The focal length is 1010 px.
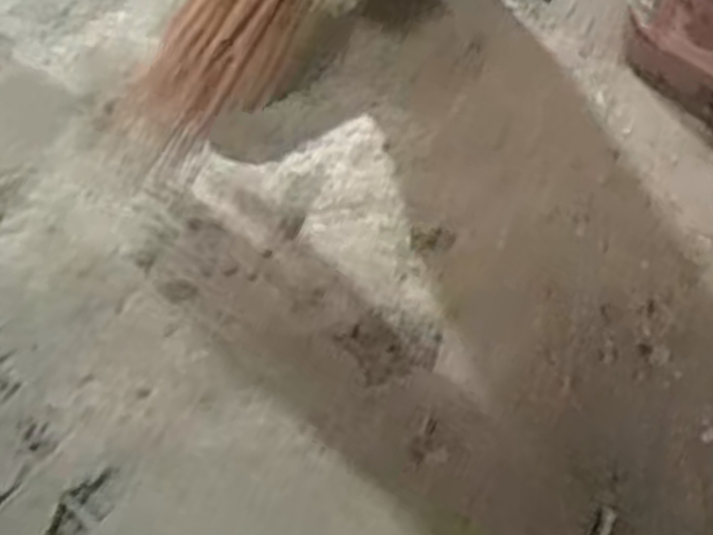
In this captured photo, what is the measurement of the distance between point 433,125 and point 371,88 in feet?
0.186

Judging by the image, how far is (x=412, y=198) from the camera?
74.5 centimetres

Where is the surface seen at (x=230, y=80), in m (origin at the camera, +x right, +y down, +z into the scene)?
(-0.078, -0.117, 0.613)

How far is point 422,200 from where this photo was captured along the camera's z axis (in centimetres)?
74.4

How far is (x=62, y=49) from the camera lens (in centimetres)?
78.3

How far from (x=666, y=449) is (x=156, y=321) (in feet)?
1.159

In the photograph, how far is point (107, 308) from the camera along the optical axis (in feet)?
2.334

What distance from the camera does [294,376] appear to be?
0.693 metres

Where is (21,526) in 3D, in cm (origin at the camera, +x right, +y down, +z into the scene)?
(-20.8, 15.7, 65.0)

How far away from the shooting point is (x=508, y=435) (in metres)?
0.685

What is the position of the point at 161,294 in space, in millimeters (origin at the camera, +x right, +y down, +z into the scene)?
(-137, 16, 714)

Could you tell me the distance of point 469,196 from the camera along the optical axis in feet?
2.458

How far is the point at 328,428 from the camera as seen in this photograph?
2.235ft

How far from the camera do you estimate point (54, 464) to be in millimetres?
665
